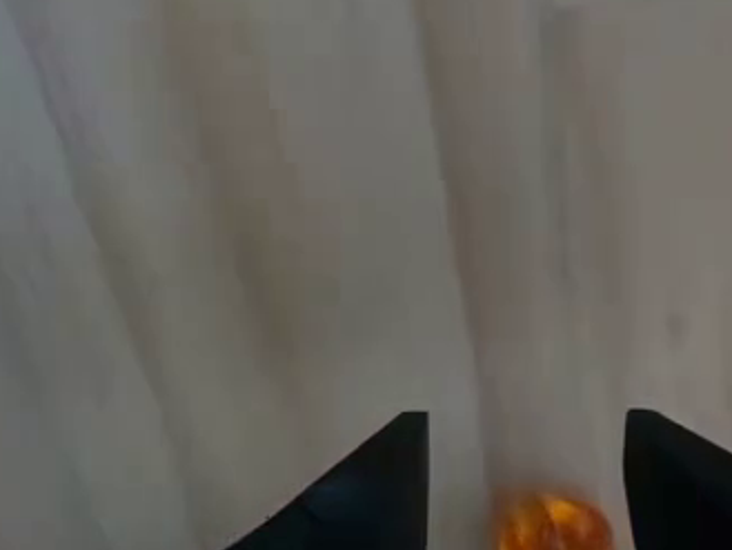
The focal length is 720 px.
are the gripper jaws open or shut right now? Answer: The jaws are open, with a gap between them.
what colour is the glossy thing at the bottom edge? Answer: amber orange
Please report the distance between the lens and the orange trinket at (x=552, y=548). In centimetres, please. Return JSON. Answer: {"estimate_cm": 14.0}
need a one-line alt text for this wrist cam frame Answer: A shiny, rounded object sits between two gripper fingers over a pale, streaked surface.
